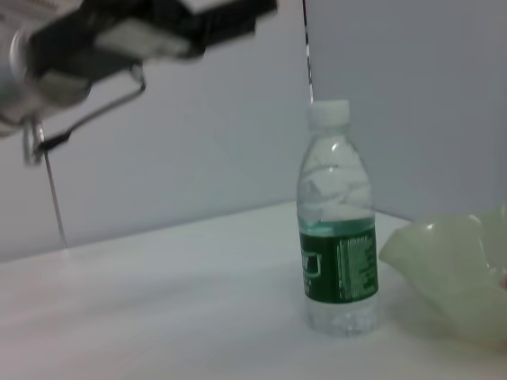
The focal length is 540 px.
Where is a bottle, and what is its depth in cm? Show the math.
Pixel: (336, 217)
Edges: (329, 102), (343, 335)
Size in pixels = sqrt((343 - 329)**2 + (335 - 102)**2) = 233 px
Real size ~ 17.9 cm
Distance from the camera = focal length * real size / size in pixels = 540 * 17.9 / 233 = 41.5 cm
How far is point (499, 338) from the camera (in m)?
0.379
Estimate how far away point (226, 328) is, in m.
0.461
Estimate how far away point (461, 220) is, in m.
0.517
